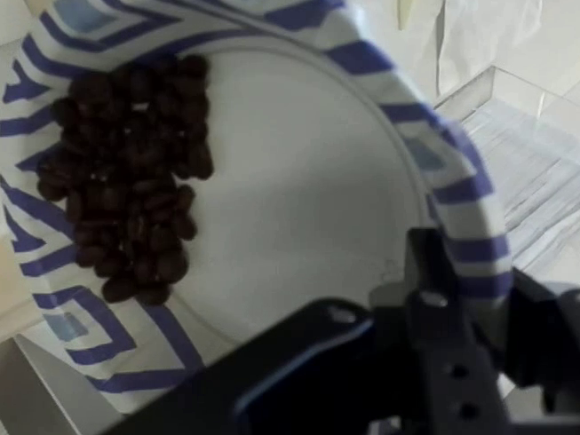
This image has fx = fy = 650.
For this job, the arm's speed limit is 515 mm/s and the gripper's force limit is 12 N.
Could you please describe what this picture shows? A black robotic gripper is at a white paper bowl with a blue pattern on its rim, which holds a cluster of dark brown beans, with a clear container partly visible to the right.
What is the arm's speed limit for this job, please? The arm's speed limit for this job is 515 mm/s.
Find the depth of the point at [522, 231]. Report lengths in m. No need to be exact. 0.42 meters
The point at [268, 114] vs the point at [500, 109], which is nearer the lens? the point at [268, 114]
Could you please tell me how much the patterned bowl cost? I'm sorry, but the bowl's price can't be told from a photo.
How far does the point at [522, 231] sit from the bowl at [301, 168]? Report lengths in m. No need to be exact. 0.28 meters
